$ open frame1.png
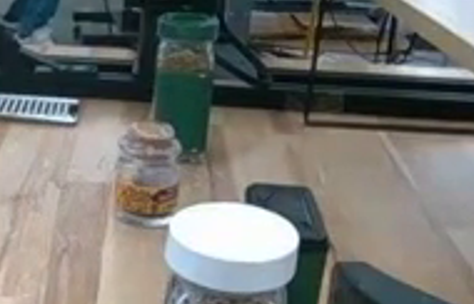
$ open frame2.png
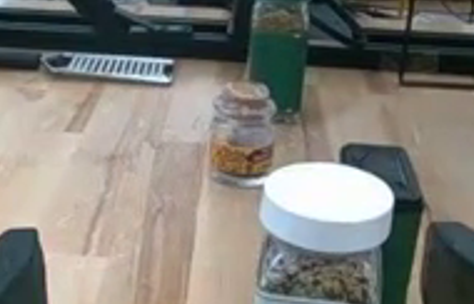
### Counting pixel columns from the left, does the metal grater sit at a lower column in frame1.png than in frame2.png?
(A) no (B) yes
B

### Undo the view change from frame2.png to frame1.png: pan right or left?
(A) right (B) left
B

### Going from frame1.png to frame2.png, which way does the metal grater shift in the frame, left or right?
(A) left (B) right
B

